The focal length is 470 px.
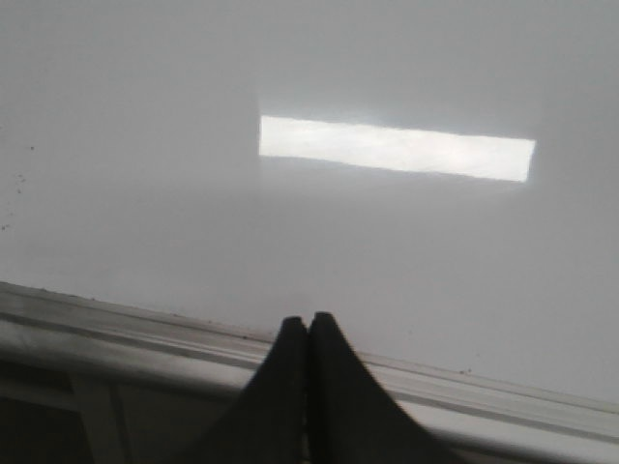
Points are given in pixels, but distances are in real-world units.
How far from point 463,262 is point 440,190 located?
2.8cm

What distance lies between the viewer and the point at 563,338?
0.17 meters

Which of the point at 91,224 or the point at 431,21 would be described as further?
the point at 431,21

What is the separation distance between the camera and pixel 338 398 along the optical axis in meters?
0.08

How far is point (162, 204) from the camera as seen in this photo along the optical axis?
0.567 feet

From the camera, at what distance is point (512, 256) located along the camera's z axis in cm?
17.3

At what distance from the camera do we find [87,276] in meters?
0.17

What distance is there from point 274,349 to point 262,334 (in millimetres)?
68

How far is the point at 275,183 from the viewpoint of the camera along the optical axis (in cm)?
17.6

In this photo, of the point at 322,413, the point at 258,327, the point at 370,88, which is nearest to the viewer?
the point at 322,413

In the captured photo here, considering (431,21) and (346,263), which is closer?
(346,263)

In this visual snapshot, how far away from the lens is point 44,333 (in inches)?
6.11

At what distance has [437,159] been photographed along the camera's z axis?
18.0 cm

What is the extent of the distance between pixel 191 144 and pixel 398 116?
0.261ft

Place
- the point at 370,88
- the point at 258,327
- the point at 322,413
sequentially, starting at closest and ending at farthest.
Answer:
the point at 322,413 < the point at 258,327 < the point at 370,88

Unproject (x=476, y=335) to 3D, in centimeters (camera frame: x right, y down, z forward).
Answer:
(5.6, 3.9, 16.3)

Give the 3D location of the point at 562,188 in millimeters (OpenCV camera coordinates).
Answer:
(93, -13, 179)

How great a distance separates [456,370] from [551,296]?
0.04 m

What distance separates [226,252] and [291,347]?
8.0 centimetres

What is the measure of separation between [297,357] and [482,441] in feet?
0.27

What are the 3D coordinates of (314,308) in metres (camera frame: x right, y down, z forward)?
(0.001, 0.030, 0.165)

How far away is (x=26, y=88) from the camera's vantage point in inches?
7.14
